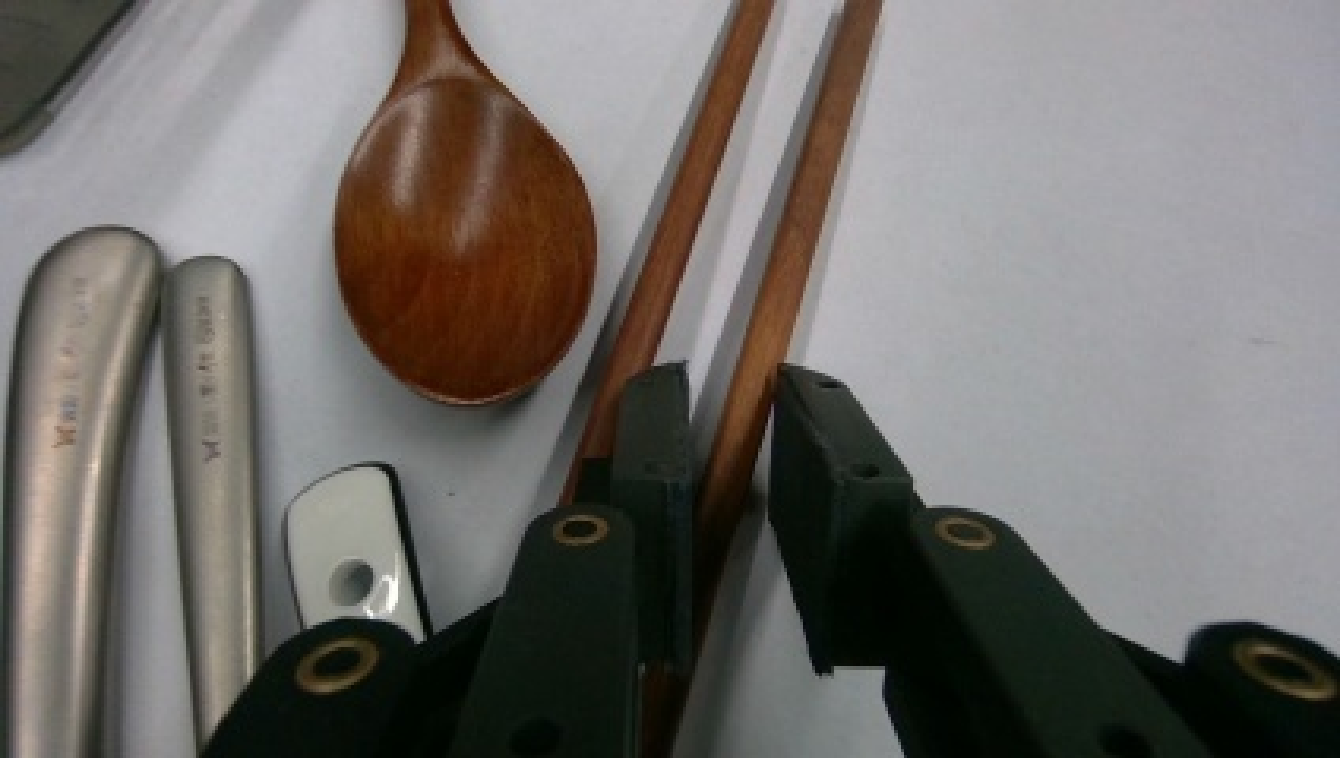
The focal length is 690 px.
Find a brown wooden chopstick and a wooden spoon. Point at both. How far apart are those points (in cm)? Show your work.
Brown wooden chopstick: pixel (737, 440), depth ~ 9.7 cm
Wooden spoon: pixel (462, 206), depth ~ 11.2 cm
Difference in the image plane ~ 5.7 cm
Depth difference = 11.2 - 9.7 = 1.5 cm
Total distance = sqrt(difference in the image plane**2 + depth difference**2) = sqrt(5.7**2 + 1.5**2) = 5.9 cm
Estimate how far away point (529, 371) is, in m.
0.102
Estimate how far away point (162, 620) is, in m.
0.101
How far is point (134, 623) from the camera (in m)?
0.101
